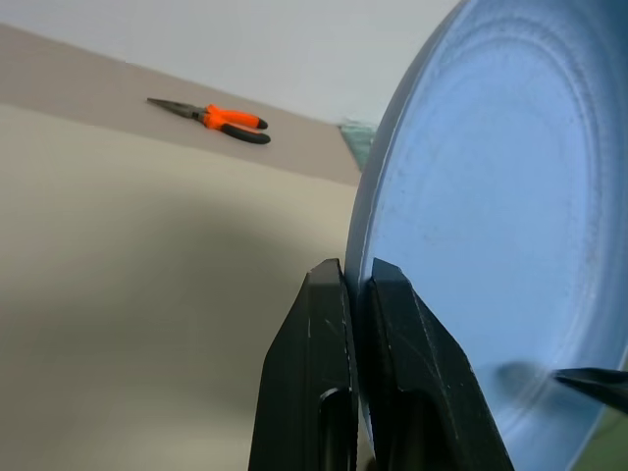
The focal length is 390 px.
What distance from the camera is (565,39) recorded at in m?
0.144

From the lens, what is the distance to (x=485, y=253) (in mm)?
142

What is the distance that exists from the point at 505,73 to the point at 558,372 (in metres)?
0.143

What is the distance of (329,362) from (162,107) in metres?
0.513

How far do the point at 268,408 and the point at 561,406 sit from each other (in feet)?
0.594

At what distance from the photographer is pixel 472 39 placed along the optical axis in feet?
0.378

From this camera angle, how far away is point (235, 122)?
529mm

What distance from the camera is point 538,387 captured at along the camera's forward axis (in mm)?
181

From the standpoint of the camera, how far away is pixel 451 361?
0.215ft

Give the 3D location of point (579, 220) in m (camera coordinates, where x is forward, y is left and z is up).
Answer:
(0.187, -0.129, 0.008)

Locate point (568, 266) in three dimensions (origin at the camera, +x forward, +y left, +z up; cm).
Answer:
(18.9, -12.5, -1.4)

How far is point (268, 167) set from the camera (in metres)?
0.494

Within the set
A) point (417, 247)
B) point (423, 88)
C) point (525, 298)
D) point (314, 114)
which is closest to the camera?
point (423, 88)

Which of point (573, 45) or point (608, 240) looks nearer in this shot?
point (573, 45)

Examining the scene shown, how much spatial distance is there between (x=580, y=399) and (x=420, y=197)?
147mm

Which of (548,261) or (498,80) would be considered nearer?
(498,80)

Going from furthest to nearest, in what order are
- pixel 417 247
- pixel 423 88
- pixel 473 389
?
pixel 417 247 > pixel 423 88 > pixel 473 389

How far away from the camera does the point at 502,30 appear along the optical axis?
12.4 centimetres

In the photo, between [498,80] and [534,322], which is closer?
[498,80]

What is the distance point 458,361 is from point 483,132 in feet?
0.302

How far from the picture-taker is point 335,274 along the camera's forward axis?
0.082m

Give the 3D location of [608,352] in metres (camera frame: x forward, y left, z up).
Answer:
(0.196, -0.151, -0.059)

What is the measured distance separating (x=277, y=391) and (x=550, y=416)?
17.4 cm
